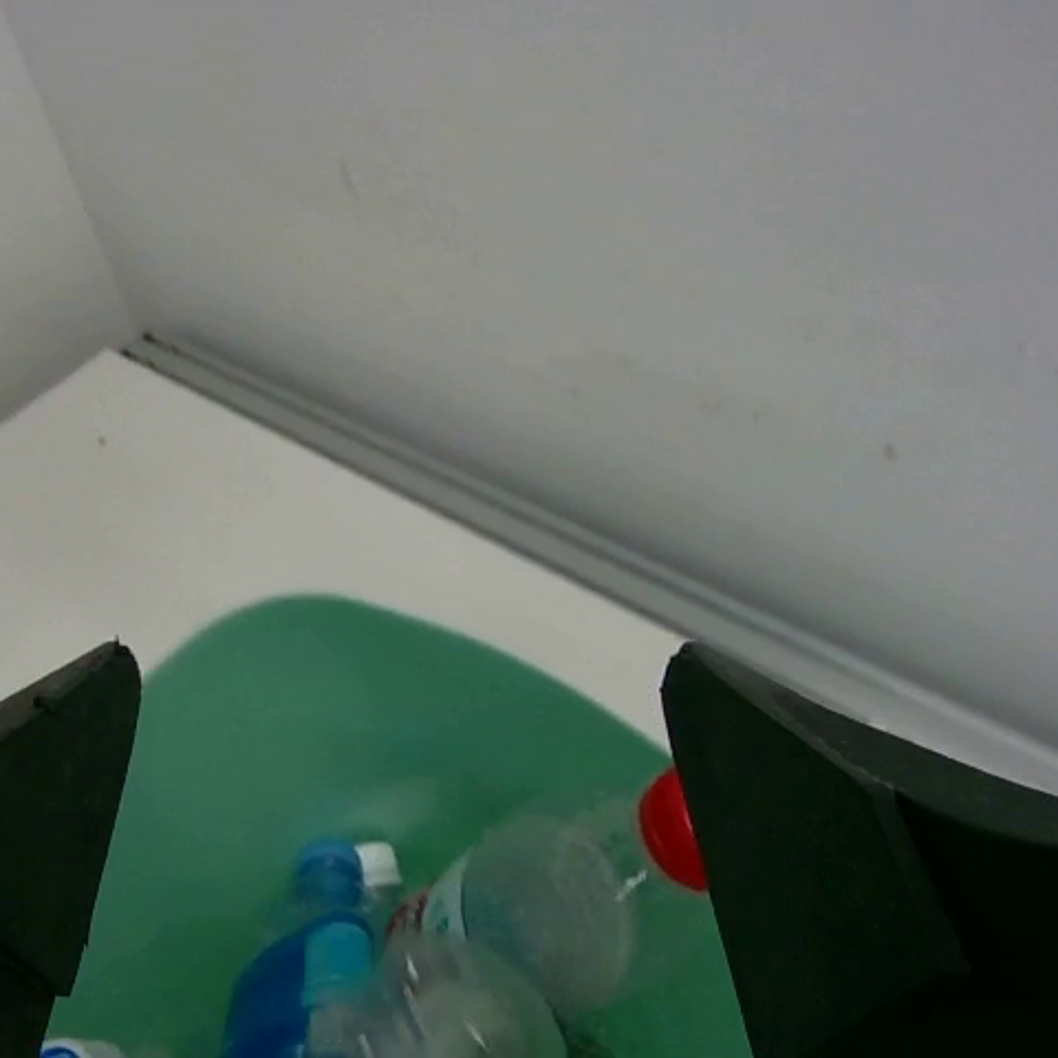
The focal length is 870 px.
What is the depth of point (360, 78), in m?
0.546
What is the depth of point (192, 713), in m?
0.307
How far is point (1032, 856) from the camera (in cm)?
6.2
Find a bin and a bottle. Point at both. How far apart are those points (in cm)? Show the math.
Bin: pixel (309, 717), depth ~ 33.5 cm
Bottle: pixel (549, 891), depth ~ 25.8 cm
Difference across the image ~ 8.9 cm
Depth difference = 33.5 - 25.8 = 7.7 cm
Straight-line distance = sqrt(difference across the image**2 + depth difference**2) = sqrt(8.9**2 + 7.7**2) = 11.8 cm
